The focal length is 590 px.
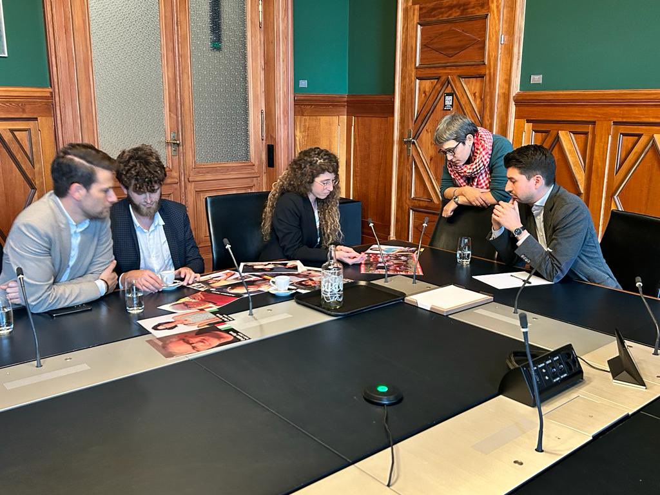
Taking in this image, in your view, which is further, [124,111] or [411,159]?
[411,159]

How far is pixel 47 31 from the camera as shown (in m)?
3.68

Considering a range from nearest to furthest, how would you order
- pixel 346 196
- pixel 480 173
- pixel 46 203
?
1. pixel 46 203
2. pixel 480 173
3. pixel 346 196

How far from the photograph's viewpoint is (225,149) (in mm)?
4707

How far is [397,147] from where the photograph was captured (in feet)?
16.8

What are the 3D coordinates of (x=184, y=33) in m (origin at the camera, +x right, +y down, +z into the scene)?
(-1.05, -1.55, 4.31)

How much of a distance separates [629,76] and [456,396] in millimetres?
3156

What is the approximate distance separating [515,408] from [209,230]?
1.75 metres

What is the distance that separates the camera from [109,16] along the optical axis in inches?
156

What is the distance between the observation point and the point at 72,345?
1587mm

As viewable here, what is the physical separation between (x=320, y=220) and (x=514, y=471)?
1.92m

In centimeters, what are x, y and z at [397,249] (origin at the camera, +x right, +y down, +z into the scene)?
(31, 1, 277)

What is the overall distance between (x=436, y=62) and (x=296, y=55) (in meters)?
1.26

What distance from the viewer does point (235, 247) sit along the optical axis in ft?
9.09

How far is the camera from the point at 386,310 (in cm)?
193

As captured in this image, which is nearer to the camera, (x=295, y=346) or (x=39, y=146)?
(x=295, y=346)

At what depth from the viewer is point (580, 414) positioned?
1.27 meters

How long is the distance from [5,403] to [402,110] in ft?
13.9

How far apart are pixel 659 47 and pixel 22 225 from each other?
3.55 m

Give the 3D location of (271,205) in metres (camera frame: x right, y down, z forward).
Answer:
(-0.28, -0.20, 2.83)

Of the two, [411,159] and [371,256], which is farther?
[411,159]

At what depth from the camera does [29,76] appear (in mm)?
3688

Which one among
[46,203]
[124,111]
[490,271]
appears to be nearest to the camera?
[46,203]
